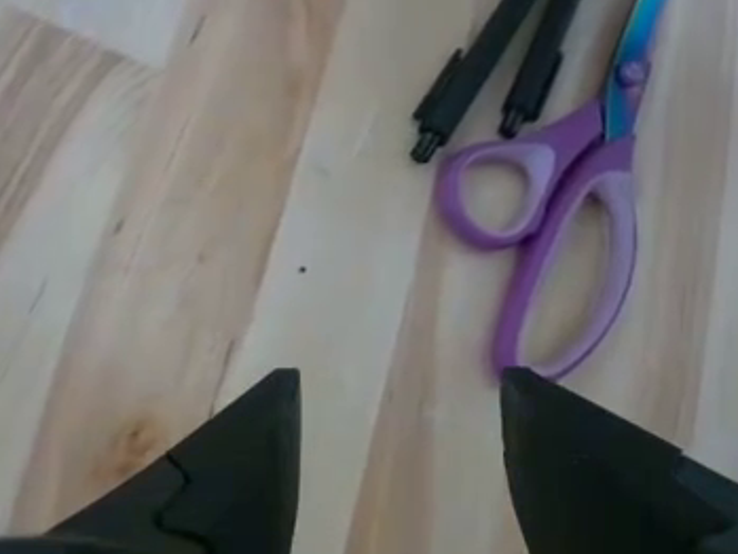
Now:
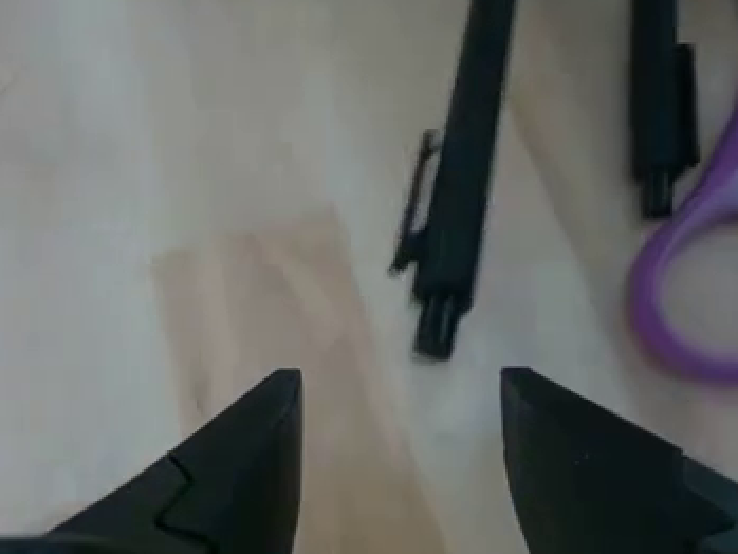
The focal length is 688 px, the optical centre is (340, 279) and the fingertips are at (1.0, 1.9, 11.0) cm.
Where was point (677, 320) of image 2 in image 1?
[463, 192]
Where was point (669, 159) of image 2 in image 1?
[528, 108]
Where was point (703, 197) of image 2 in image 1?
[517, 142]
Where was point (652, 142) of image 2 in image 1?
[523, 95]
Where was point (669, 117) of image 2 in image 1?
[537, 88]
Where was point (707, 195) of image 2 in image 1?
[520, 143]
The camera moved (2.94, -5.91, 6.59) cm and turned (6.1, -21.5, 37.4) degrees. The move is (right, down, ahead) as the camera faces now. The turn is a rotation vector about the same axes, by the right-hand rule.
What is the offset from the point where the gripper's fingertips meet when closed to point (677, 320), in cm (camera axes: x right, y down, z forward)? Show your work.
Match in image 1: (463, 192)
Lens distortion: small
With the camera's turn undone = (463, 192) rotated by (-6.1, 21.5, -37.4) degrees = (670, 104)
Shift in y = 104 - 320 = -216 px
Pixels from centre = 104 - 279 = -175 px
Depth = (focal length * move down - pixels from centre * move ahead) / shift = (688 * (-5.91) - (-175) * 6.59) / (-216) = (-4066.08 - (-1153.25)) / (-216) = -2912.83 / (-216) = 13.5 cm
Right of the camera = (x - centre x) * depth / focal length = (677 - 340) * 13.5 / 688 = 6.6 cm
Down from the camera = (y - centre y) * depth / focal length = (320 - 279) * 13.5 / 688 = 0.8 cm
Offset = (right, down, depth) - fingertips = (6.6, 0.8, 13.5) - (1.0, 1.9, 11.0) = (5.6, -1.1, 2.5) cm
Between the fingers? no
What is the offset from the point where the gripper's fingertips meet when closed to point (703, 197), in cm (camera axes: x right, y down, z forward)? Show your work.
Match in image 1: (517, 142)
Lens distortion: small
With the camera's turn undone = (517, 142) rotated by (-6.1, 21.5, -37.4) degrees = (685, 20)
Shift in y = 20 - 197 = -177 px
Pixels from centre = 20 - 279 = -259 px
Depth = (focal length * move down - pixels from centre * move ahead) / shift = (688 * (-5.91) - (-259) * 6.59) / (-177) = (-4066.08 - (-1706.81)) / (-177) = -2359.27 / (-177) = 13.3 cm
Right of the camera = (x - centre x) * depth / focal length = (703 - 340) * 13.3 / 688 = 7.0 cm
Down from the camera = (y - centre y) * depth / focal length = (197 - 279) * 13.3 / 688 = -1.6 cm
Offset = (right, down, depth) - fingertips = (7.0, -1.6, 13.3) - (1.0, 1.9, 11.0) = (6.0, -3.5, 2.3) cm
Between the fingers? no
